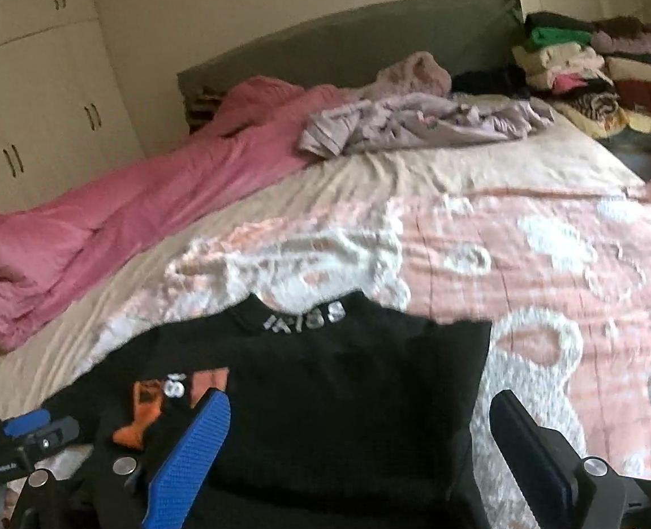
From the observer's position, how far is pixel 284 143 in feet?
3.193

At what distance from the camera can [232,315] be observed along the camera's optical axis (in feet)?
1.294

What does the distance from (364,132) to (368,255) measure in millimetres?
603

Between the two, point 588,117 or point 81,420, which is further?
point 588,117

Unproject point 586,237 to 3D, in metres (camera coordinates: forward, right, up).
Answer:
(0.360, 0.338, 0.045)

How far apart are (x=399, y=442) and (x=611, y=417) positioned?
0.547 feet

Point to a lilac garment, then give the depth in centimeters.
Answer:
(408, 123), 86.9 centimeters

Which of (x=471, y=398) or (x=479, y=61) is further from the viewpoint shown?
(x=479, y=61)

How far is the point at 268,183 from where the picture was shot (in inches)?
36.72

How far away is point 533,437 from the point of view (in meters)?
0.072

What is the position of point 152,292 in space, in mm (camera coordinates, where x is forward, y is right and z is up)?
(588, -323, -44)

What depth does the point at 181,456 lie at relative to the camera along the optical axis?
0.078 metres

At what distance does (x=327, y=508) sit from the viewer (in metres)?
0.193

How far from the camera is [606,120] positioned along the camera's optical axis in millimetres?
955

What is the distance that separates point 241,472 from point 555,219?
1.611 feet

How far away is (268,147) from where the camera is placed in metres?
0.967

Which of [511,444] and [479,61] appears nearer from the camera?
[511,444]

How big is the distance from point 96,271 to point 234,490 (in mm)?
816
